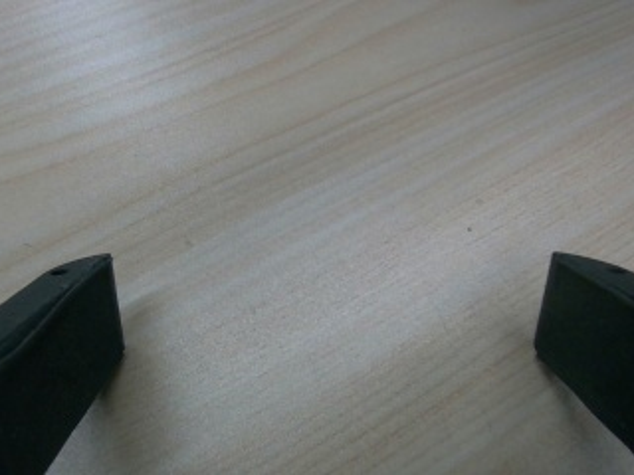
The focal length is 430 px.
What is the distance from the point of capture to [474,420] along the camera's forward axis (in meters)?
0.107

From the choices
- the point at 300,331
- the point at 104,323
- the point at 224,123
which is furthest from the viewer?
the point at 224,123

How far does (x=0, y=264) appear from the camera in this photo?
0.117 metres

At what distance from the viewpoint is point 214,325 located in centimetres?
11.3

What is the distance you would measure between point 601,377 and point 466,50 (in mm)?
132

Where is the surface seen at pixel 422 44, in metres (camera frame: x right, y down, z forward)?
(0.041, -0.075, 0.168)

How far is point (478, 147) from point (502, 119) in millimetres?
16

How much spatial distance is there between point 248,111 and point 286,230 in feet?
0.159

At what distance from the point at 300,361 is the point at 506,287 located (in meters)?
0.061

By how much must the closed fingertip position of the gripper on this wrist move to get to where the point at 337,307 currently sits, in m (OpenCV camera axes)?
(0.002, 0.013, 0.005)

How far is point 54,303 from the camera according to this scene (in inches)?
2.62

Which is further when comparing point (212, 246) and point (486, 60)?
point (486, 60)

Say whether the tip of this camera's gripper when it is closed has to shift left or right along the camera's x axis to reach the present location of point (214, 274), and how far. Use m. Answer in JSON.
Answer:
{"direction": "left", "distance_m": 0.033}

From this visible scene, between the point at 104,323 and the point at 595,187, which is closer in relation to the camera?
the point at 104,323

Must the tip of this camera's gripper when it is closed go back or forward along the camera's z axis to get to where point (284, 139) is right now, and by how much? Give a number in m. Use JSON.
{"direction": "forward", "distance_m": 0.030}

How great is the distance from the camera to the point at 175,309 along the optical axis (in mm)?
114

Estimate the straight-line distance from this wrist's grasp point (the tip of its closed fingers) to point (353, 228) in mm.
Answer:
20

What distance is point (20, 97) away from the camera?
145mm

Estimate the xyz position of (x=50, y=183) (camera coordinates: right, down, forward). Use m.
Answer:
(-0.084, -0.017, 0.130)

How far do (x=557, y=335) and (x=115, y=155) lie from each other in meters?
0.132

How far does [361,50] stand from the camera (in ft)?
0.540

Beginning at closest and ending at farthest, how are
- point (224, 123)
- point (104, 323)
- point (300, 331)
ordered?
point (104, 323), point (300, 331), point (224, 123)

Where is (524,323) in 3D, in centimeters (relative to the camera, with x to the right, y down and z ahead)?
(5.6, 2.3, 11.9)

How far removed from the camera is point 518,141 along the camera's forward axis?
0.148 m

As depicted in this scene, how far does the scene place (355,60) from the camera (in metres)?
0.162

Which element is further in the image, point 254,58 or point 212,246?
point 254,58

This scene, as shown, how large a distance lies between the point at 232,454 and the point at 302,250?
5.6 centimetres
